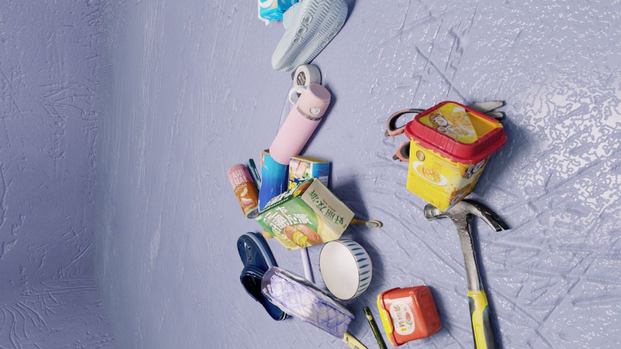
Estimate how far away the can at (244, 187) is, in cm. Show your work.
Edges: (233, 165), (256, 215)
Physical span parallel to the image plane ≈ 14.8 cm
Span in the image = √((256 - 233)² + (215 - 165)²) = 55 px
Focal length ≈ 450 px
Depth = focal length × physical span / span in the image = 450 × 14.8 / 55 = 121.1 cm
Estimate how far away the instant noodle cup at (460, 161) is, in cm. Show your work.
Edges: (473, 109), (414, 194)
Physical span parallel to the image plane ≈ 14.9 cm
Span in the image = √((473 - 414)² + (194 - 109)²) = 103 px
Depth = focal length × physical span / span in the image = 450 × 14.9 / 103 = 65.1 cm
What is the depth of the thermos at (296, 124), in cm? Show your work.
Edges: (317, 83), (277, 162)
Physical span parallel to the image plane ≈ 19.2 cm
Span in the image = √((317 - 277)² + (162 - 83)²) = 89 px
Depth = focal length × physical span / span in the image = 450 × 19.2 / 89 = 97.1 cm
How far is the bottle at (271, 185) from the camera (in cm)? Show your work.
Edges: (264, 149), (261, 212)
Physical span parallel to the image plane ≈ 15.2 cm
Span in the image = √((264 - 261)² + (212 - 149)²) = 63 px
Depth = focal length × physical span / span in the image = 450 × 15.2 / 63 = 108.6 cm
